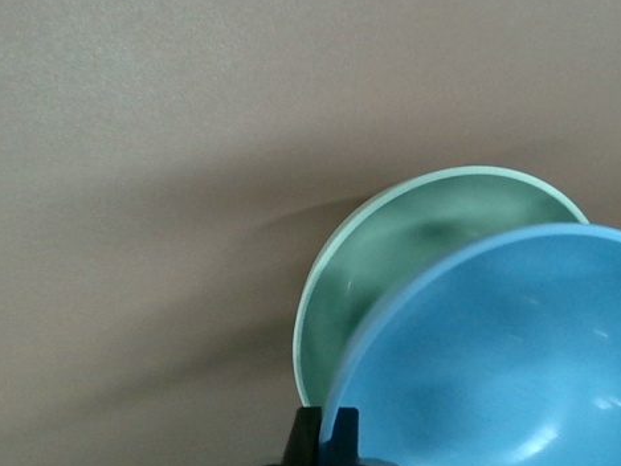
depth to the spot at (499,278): 15.2 cm
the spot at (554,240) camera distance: 14.1 cm
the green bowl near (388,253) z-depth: 21.9 cm
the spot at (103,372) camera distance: 23.4 cm
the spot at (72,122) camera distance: 20.8 cm
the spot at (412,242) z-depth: 21.7 cm
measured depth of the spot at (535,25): 22.5 cm
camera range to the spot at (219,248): 22.8 cm
